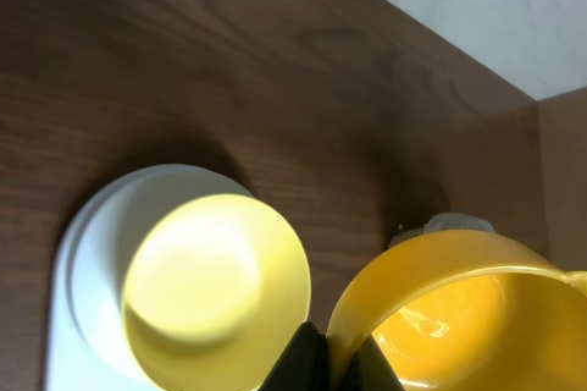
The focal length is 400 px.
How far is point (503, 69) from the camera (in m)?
0.74
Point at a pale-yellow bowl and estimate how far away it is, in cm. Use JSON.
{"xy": [216, 299], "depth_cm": 27.0}
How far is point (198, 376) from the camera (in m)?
0.24
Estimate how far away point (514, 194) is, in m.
0.76
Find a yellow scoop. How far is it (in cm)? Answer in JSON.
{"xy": [493, 328], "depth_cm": 12.1}
